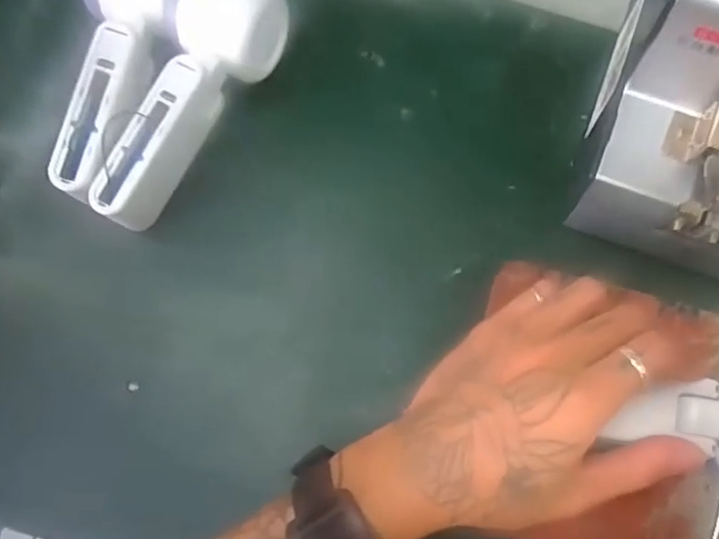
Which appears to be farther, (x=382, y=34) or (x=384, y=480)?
(x=382, y=34)

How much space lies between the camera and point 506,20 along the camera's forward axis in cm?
40.5

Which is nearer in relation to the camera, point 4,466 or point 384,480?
point 384,480

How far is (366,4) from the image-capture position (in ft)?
1.372

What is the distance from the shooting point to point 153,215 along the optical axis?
1.271ft

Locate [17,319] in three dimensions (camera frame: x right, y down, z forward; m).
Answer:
(-0.201, 0.032, 0.387)

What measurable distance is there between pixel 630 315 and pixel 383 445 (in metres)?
0.132

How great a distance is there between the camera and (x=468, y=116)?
39.6cm

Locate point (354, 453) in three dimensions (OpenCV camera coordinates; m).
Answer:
(-0.001, 0.090, 0.290)

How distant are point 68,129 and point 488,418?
28.2 cm

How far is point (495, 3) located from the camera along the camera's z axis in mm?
408

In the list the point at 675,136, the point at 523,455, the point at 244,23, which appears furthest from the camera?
the point at 244,23

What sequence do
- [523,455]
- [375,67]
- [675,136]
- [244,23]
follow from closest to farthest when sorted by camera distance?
[523,455] < [675,136] < [244,23] < [375,67]

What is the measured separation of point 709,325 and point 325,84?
0.917ft

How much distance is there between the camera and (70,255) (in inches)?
15.36

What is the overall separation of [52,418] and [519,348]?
28.3 centimetres

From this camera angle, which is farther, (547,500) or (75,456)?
(75,456)

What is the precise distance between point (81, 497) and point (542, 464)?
11.02 inches

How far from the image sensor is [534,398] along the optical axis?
0.250 m

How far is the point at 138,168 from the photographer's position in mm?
362

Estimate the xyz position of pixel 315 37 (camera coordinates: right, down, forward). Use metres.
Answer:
(-0.026, -0.150, 0.418)

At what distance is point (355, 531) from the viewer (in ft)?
0.850

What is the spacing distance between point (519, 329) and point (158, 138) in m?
0.229
